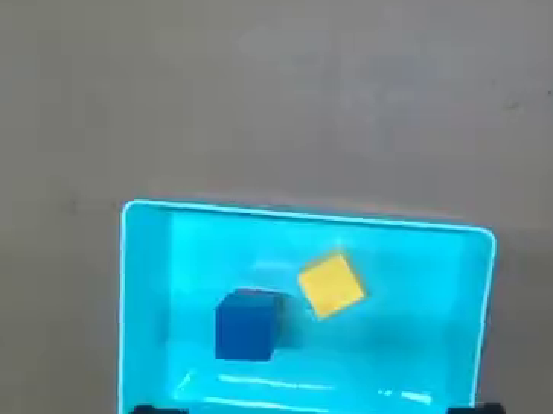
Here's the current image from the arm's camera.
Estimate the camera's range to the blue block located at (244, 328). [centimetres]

About 51.7 cm from the camera.

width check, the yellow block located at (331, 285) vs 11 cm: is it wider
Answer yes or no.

No

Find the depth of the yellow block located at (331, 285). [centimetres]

About 55.9 cm.

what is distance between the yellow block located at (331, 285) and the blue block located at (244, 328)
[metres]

approx 0.092 m

